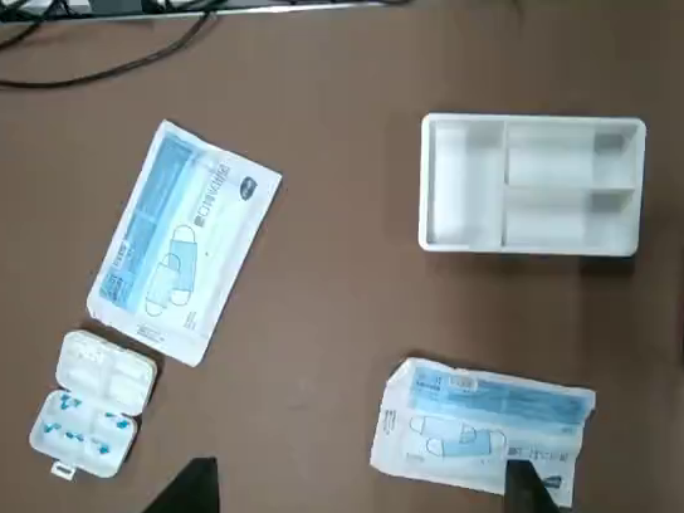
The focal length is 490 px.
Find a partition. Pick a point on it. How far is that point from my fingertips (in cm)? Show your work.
Where the fingertips would meet: pixel (364, 467), depth ≈ 15.6 cm
Partition: pixel (531, 185), depth ≈ 54.8 cm
Ahead = object depth - fingertip depth = 54.8 - 15.6 = 39.2 cm
Right of the fingertips ≈ 16.6 cm
Down from the fingertips ≈ -18.9 cm
Distance = sqrt(ahead^2 + right^2 + down^2) = sqrt(39.2^2 + 16.6^2 + (-18.9)^2) = 46.6 cm
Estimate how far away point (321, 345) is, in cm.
57.4
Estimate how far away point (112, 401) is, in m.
0.575
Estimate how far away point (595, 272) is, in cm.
56.0
